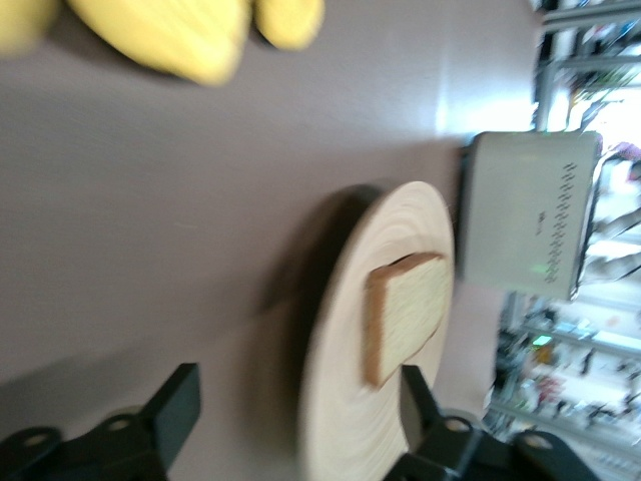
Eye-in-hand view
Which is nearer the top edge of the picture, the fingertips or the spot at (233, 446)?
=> The fingertips
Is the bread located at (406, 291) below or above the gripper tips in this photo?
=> Above
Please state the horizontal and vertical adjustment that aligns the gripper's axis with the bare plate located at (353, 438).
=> 3.5 centimeters to the right and 11.7 centimeters down
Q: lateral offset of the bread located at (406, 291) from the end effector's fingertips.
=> 8.4 centimeters to the right
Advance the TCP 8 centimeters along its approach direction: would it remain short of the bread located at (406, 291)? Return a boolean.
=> True
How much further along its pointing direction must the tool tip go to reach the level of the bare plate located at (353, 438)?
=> 15.7 centimeters
